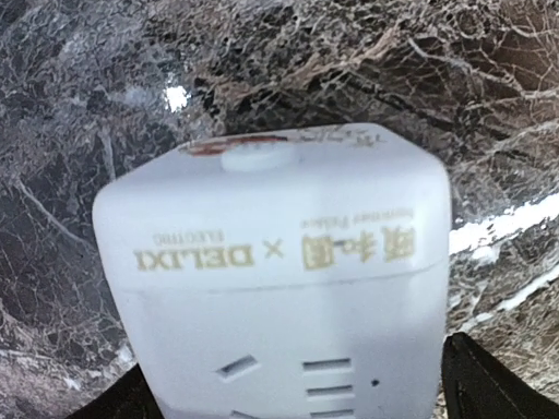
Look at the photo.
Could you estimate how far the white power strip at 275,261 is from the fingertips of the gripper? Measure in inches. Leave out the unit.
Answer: 2.4
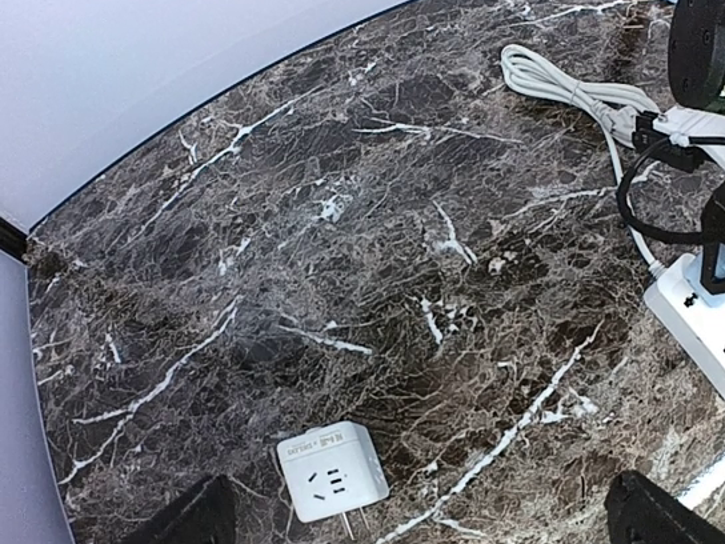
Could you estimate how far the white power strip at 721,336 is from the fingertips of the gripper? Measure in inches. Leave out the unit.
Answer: 12.0
